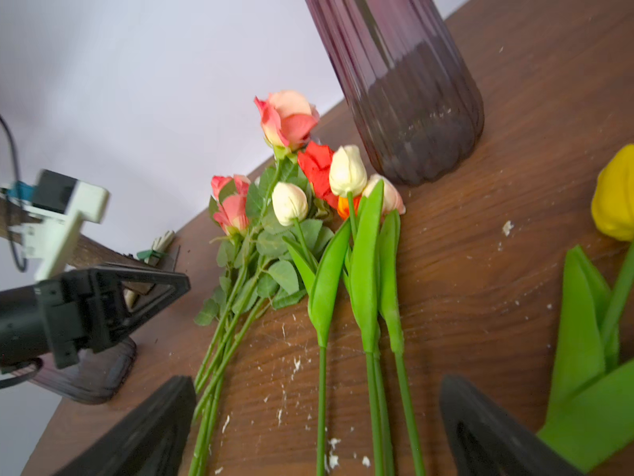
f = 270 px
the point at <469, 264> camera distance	19 cm
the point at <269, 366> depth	25 cm
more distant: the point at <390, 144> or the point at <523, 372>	the point at <390, 144>
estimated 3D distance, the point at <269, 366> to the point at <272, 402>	3 cm
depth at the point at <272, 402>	23 cm
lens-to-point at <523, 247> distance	18 cm
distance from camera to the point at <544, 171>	19 cm
